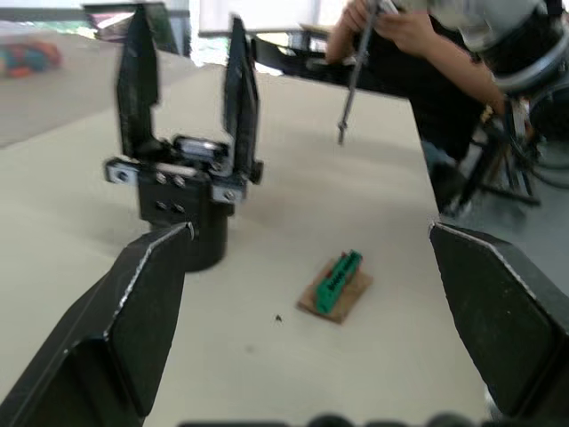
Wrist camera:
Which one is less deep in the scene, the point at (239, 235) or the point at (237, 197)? the point at (237, 197)
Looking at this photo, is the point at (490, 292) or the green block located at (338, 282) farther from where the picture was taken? the green block located at (338, 282)
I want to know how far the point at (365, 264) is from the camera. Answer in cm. 24.7 cm
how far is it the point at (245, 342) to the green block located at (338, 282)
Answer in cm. 6.7 cm
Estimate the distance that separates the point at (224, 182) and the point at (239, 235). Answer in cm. 6.7 cm
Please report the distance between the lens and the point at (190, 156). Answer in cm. 20.5 cm
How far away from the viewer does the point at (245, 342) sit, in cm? 18.2 cm
